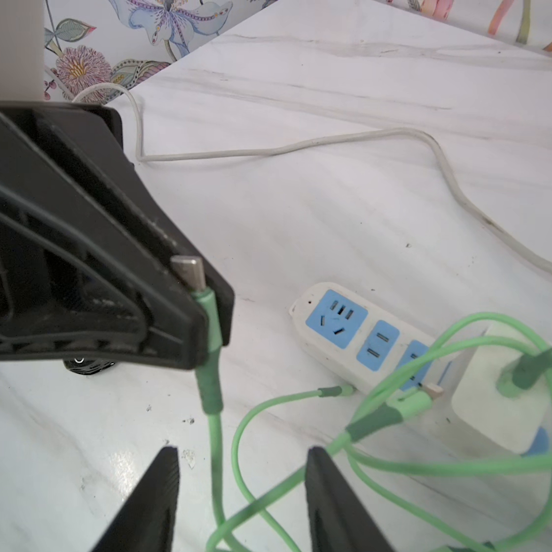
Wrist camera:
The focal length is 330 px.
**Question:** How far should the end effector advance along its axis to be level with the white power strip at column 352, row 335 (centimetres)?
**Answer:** 13.1 centimetres

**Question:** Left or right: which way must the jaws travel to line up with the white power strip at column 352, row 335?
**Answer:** right

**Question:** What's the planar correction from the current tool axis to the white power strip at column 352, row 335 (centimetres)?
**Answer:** right: 7.7 centimetres; down: 4.7 centimetres

